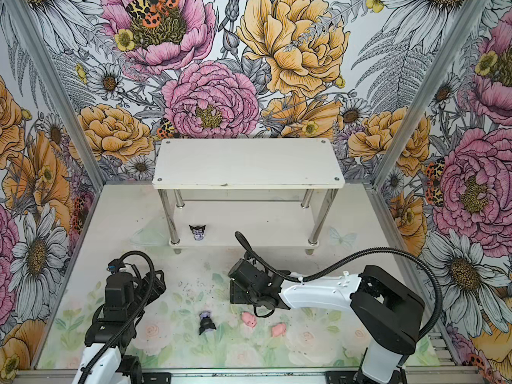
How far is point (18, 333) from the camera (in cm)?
78.0
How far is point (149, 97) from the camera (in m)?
0.967
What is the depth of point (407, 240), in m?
1.100
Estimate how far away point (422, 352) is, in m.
0.823
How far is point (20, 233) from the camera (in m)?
0.784
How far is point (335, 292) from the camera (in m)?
0.527
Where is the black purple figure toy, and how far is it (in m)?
(206, 323), 0.838 m
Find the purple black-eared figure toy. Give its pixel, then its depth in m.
(198, 232), 0.927 m
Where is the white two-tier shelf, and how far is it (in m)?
(217, 193), 1.177 m
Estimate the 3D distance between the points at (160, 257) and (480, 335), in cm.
95.6
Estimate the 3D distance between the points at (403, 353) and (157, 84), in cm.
94.2
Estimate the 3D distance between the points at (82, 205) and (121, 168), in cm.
21.7
